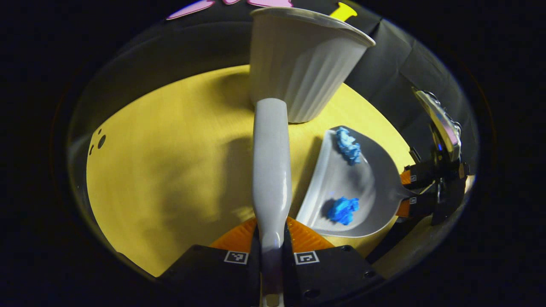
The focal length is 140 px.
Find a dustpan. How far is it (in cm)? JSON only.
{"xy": [371, 188], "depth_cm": 22.0}
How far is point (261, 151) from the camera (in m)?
0.119
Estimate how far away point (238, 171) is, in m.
0.215
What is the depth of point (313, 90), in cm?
19.5
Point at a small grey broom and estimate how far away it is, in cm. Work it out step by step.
Location: (271, 162)
Edges: (253, 197), (291, 197)
Apparent span = 291 − 253 = 38 px
Actual span ≈ 3.2 cm
Distance = focal length × actual span / apparent span = 140 × 3.2 / 38 = 11.8 cm
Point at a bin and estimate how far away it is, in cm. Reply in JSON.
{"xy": [303, 63], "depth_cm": 14.7}
